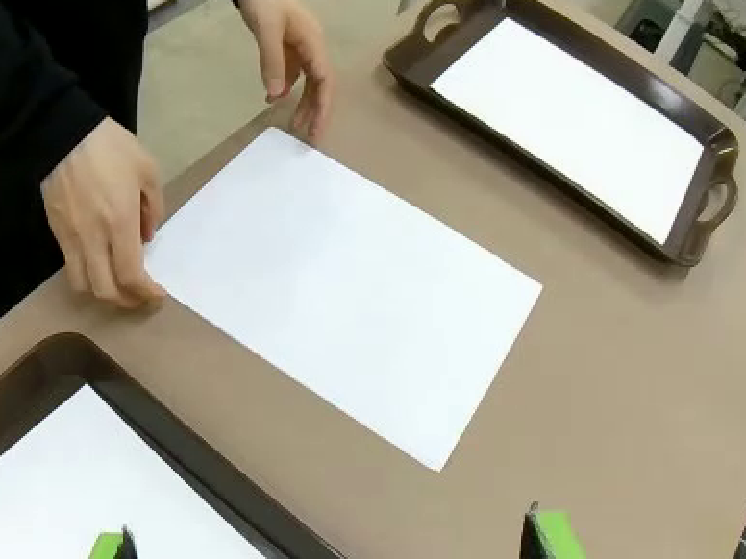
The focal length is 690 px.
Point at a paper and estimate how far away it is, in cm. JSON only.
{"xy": [391, 314], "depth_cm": 56.7}
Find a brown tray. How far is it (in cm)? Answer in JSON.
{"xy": [420, 58], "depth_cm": 72.8}
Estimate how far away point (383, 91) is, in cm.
70.6
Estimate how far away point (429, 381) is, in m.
0.540
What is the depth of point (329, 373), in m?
0.534
